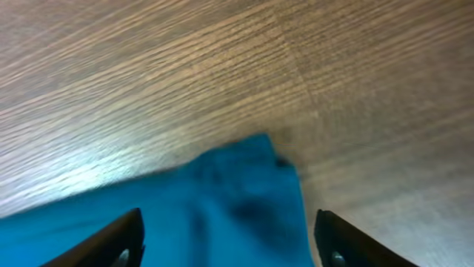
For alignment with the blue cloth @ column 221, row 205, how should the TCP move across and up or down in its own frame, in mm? Left 8 millimeters, then down 20 millimeters.
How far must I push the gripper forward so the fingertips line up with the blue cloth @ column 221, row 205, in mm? 32 millimeters.
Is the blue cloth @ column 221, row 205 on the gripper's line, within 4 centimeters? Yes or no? Yes.
